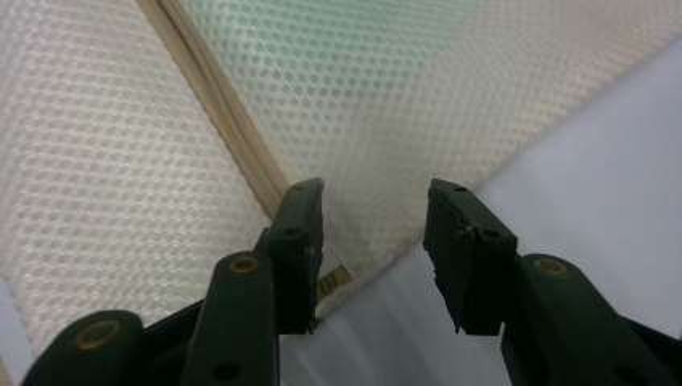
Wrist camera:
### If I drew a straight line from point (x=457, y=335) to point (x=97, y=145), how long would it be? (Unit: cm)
~14.6 cm

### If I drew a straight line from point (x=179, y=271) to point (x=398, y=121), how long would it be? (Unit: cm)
~9.4 cm

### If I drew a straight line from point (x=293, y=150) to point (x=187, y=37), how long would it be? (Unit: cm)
~6.1 cm

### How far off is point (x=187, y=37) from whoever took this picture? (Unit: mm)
Around 135 mm.

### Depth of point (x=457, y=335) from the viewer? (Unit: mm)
124 mm, roughly.

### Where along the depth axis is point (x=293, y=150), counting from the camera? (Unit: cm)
It's about 13.0 cm away.

